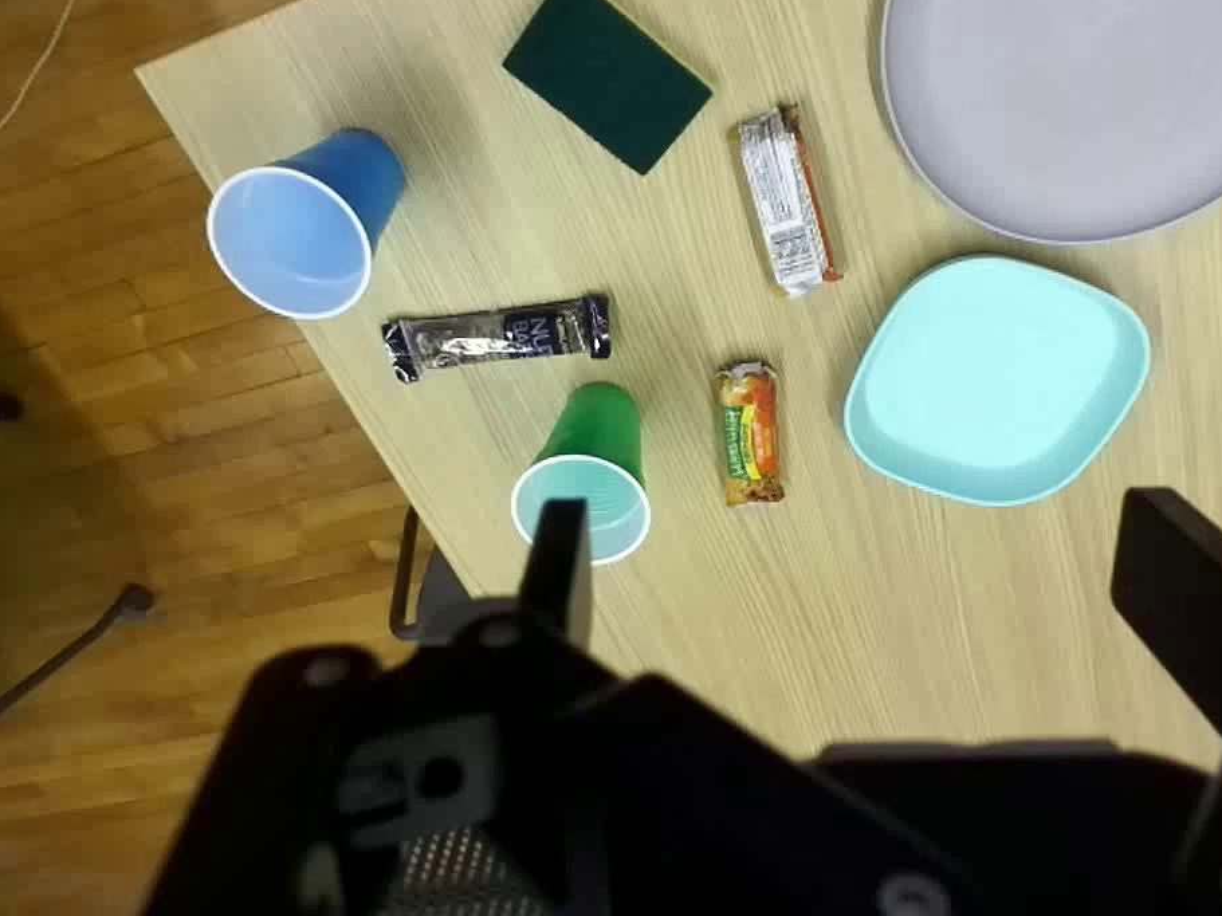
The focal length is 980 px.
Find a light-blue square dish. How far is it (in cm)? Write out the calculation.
Location: (995, 381)
Opposite edges: (878, 330), (1111, 436)
Size in pixels = √((1111 - 878)² + (436 - 330)²) = 256 px
True size ≈ 18.3 cm
Depth = focal length · true size / size in pixels = 980 · 18.3 / 256 = 70.1 cm
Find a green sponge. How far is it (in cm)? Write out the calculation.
Location: (606, 73)
Opposite edges: (533, 15), (681, 134)
Size in pixels = √((681 - 533)² + (134 - 15)²) = 190 px
True size ≈ 11.1 cm
Depth = focal length · true size / size in pixels = 980 · 11.1 / 190 = 57.3 cm
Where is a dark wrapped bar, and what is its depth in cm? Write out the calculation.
Location: (498, 337)
Opposite edges: (387, 352), (611, 325)
Size in pixels = √((611 - 387)² + (352 - 325)²) = 226 px
True size ≈ 16.5 cm
Depth = focal length · true size / size in pixels = 980 · 16.5 / 226 = 71.5 cm
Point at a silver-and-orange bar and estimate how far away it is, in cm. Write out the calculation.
Location: (788, 200)
Opposite edges: (760, 114), (807, 293)
Size in pixels = √((807 - 760)² + (293 - 114)²) = 185 px
True size ≈ 12.0 cm
Depth = focal length · true size / size in pixels = 980 · 12.0 / 185 = 63.6 cm
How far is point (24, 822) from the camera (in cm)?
239.8
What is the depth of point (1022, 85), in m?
0.589
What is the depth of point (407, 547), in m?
1.599
